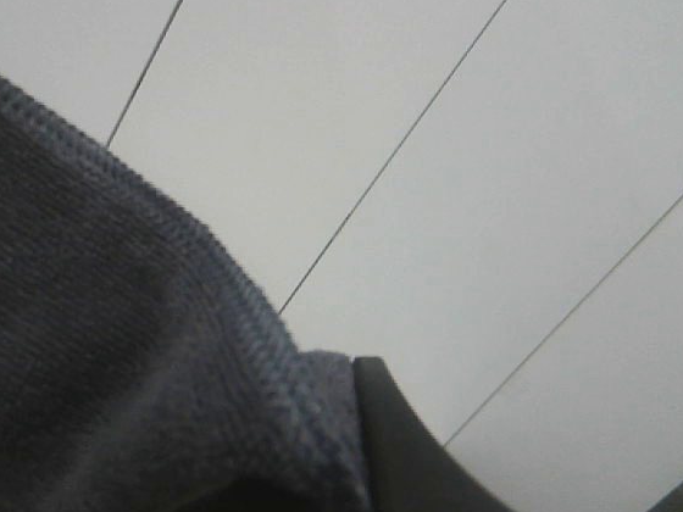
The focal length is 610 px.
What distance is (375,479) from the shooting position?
0.254 ft

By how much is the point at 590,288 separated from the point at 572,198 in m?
0.134

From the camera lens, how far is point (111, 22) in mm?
805

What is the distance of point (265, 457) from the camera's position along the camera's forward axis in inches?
3.21

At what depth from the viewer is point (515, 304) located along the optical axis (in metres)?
0.860

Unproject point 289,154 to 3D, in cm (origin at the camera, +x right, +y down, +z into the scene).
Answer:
(-7.1, -14.0, 83.2)

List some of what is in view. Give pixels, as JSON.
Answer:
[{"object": "towel", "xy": [103, 339]}]

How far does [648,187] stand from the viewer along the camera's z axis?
757 mm

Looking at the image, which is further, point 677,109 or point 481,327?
point 481,327

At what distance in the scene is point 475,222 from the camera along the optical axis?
82.2 cm

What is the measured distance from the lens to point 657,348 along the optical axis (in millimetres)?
848

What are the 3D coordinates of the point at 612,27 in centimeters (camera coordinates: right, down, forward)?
(31.0, -26.1, 69.7)

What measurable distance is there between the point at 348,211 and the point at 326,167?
69mm

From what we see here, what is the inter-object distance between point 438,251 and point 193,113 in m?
0.388

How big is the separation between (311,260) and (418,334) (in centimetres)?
19.6

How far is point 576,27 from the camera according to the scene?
27.71 inches

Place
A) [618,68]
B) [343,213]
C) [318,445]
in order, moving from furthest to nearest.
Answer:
[343,213]
[618,68]
[318,445]
